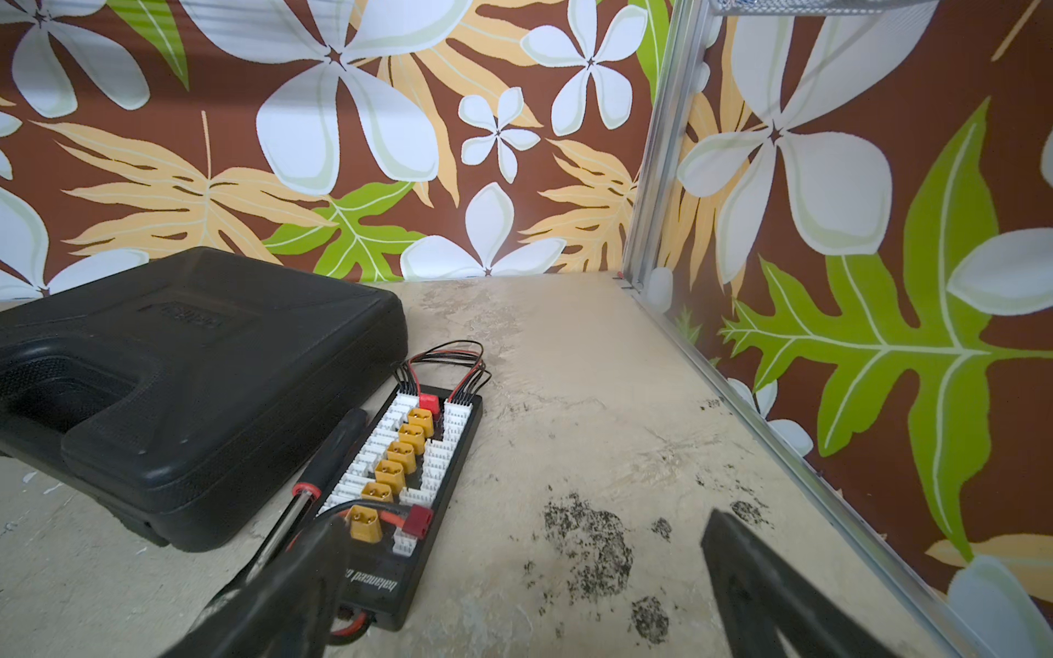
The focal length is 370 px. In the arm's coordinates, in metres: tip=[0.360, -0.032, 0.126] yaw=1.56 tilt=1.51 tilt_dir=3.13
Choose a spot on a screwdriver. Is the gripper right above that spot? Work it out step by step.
Screwdriver: pixel (325, 473)
Where the gripper would land: below the picture
Error right in the picture ~ -0.114 m
Error up in the picture ~ 0.091 m
Picture right, in the arm's axes = (cos(yaw), sin(yaw)) = (cos(1.56), sin(1.56)) = (0.011, 1.000)
Picture up, in the arm's axes = (-sin(yaw), cos(yaw)) = (-1.000, 0.011)
Move = error right * picture right + error up * picture up = -0.114 * (0.011, 1.000) + 0.091 * (-1.000, 0.011) = (-0.092, -0.113) m
Goal = tip + move = (0.360, -0.032) + (-0.092, -0.113) = (0.268, -0.145) m
Distance to move = sqrt((-0.092)**2 + (-0.113)**2) = 0.146 m
Lined up (within 0.02 m)? 0.146 >= 0.02, so no
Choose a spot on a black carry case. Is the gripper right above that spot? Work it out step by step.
Black carry case: pixel (188, 387)
Where the gripper would land: below the picture
Error right in the picture ~ -0.182 m
Error up in the picture ~ 0.100 m
Picture right, in the arm's axes = (cos(yaw), sin(yaw)) = (cos(1.56), sin(1.56)) = (0.011, 1.000)
Picture up, in the arm's axes = (-sin(yaw), cos(yaw)) = (-1.000, 0.011)
Move = error right * picture right + error up * picture up = -0.182 * (0.011, 1.000) + 0.100 * (-1.000, 0.011) = (-0.102, -0.181) m
Goal = tip + move = (0.360, -0.032) + (-0.102, -0.181) = (0.258, -0.213) m
Distance to move = sqrt((-0.102)**2 + (-0.181)**2) = 0.208 m
Lined up (within 0.02 m)? 0.208 >= 0.02, so no
